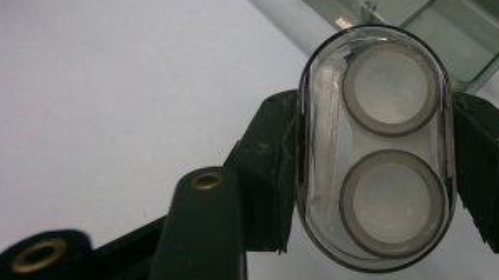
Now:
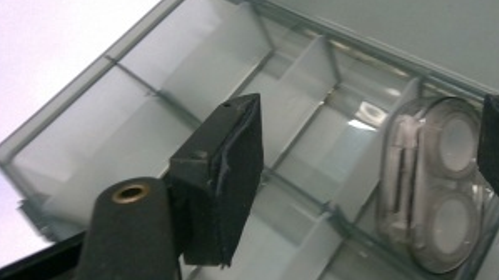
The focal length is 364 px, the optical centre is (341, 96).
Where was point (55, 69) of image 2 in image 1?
out of view
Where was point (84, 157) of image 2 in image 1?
out of view
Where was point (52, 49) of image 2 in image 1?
out of view
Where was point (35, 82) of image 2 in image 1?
out of view
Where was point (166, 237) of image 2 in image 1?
on the gripper
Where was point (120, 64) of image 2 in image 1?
out of view
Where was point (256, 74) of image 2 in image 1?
out of view
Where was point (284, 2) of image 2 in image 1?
out of view
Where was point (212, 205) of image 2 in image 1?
on the gripper
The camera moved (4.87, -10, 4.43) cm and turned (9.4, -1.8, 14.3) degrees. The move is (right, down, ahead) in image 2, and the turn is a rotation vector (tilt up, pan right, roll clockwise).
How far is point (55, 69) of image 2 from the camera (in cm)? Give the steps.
In image 1: out of view, so can't triangulate
Depth by eye ~ 24.6 cm
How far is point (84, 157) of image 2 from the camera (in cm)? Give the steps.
In image 1: out of view, so can't triangulate
Depth by eye ~ 17.9 cm
